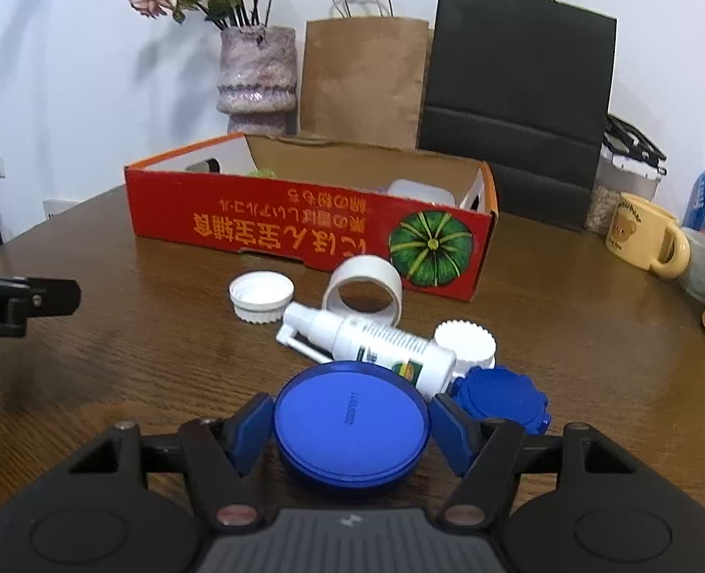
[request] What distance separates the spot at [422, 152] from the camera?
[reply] The camera is 45 cm from the spot at [422, 152].
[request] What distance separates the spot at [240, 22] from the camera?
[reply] The camera is 49 cm from the spot at [240, 22].
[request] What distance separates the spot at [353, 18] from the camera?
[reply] The camera is 50 cm from the spot at [353, 18].
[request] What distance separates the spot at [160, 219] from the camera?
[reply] The camera is 33 cm from the spot at [160, 219].
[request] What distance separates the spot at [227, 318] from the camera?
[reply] The camera is 24 cm from the spot at [227, 318].
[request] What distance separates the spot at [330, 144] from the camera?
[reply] The camera is 48 cm from the spot at [330, 144].
